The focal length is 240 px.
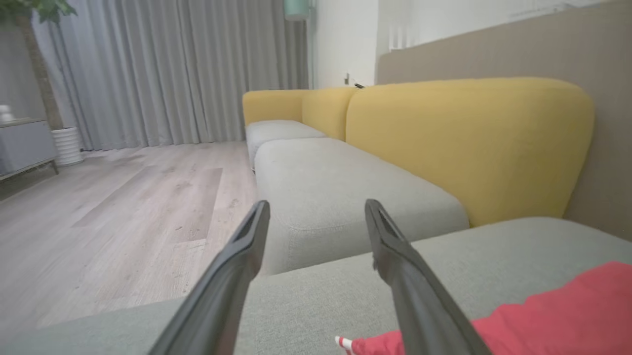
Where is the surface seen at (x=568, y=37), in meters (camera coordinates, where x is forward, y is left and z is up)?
(0.692, -0.777, 0.469)

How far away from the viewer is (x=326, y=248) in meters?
0.571

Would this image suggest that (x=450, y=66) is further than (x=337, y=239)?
Yes

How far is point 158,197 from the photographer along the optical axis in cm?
155.9

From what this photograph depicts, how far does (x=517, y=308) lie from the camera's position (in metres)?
0.272

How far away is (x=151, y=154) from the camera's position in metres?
2.627

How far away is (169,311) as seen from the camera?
1.005 feet

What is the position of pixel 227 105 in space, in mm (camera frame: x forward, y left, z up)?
(3174, 1172, 1108)

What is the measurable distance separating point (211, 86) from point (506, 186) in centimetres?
331.0

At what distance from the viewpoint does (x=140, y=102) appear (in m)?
2.872

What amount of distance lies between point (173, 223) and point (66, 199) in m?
0.969

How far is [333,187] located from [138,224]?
111.6cm

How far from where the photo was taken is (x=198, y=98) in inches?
119.94

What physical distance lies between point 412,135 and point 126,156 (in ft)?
9.723

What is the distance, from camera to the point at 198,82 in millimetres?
2991

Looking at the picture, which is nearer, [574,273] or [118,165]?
[574,273]

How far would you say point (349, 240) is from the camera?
0.585 meters

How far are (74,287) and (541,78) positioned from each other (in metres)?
1.641

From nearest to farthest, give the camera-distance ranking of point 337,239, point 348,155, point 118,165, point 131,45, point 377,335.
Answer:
1. point 377,335
2. point 337,239
3. point 348,155
4. point 118,165
5. point 131,45

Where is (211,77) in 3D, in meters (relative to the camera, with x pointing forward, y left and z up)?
(3.013, 1.332, 1.415)

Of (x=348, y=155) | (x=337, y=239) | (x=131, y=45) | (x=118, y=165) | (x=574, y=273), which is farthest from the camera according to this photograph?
(x=131, y=45)

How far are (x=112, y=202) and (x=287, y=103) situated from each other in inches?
71.42

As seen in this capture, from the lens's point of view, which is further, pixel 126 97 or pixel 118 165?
pixel 126 97
